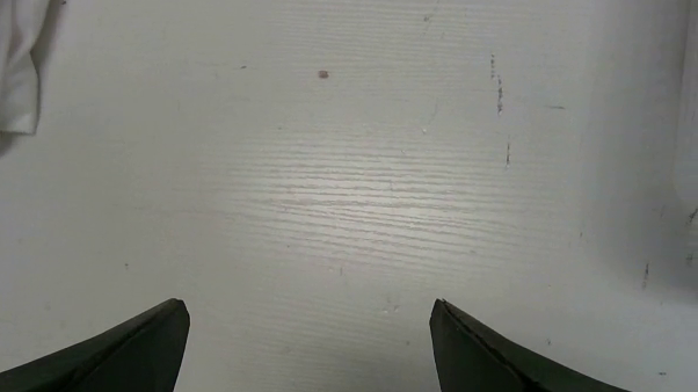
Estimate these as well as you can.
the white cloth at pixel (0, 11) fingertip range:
335 millimeters.
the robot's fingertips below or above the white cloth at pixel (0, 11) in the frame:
Below.
